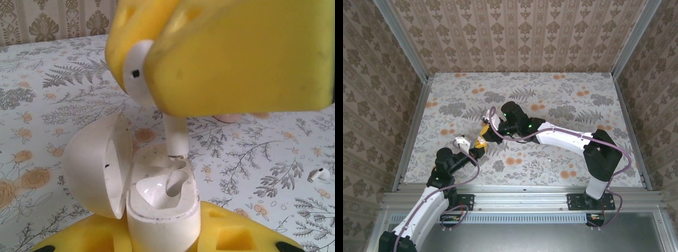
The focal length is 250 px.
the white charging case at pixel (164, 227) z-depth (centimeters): 6.4
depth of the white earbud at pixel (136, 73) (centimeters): 5.7
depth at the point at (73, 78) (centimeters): 45.5
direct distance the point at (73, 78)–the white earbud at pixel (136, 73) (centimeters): 43.6
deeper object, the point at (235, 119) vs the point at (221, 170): point at (235, 119)
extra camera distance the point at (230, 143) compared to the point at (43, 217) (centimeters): 13.7
